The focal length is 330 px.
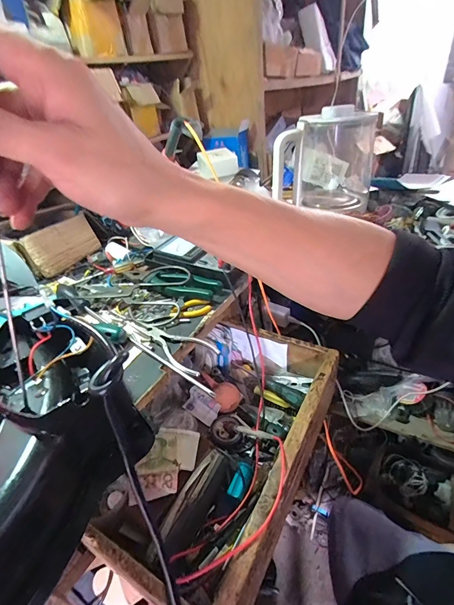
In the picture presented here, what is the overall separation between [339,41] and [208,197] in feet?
4.868

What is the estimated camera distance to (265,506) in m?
0.371

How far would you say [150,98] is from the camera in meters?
0.854

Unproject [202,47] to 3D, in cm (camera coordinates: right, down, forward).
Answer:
(-7.0, -73.1, 95.1)

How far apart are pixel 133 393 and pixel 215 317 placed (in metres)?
0.175

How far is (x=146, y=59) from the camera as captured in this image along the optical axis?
32.36 inches

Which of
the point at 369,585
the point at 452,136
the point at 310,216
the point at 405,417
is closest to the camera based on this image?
the point at 310,216

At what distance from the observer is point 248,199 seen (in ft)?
0.759

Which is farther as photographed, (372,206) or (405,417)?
(405,417)

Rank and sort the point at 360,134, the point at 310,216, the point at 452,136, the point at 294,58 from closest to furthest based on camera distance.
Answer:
the point at 310,216 → the point at 360,134 → the point at 294,58 → the point at 452,136

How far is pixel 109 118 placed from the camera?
184mm

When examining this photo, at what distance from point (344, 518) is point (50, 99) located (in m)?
0.744

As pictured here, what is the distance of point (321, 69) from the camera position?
1279 millimetres

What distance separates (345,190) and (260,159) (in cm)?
43.5

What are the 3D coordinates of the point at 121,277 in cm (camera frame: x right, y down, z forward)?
(-19.9, -4.7, 62.6)

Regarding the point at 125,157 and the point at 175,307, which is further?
the point at 175,307

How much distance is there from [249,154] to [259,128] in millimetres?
82

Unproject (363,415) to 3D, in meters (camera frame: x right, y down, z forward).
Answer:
(0.319, 0.263, 0.773)

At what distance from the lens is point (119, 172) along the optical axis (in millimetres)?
185

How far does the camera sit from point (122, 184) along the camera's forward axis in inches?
7.42

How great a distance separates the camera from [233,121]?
105.1cm

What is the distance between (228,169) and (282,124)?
3.098ft
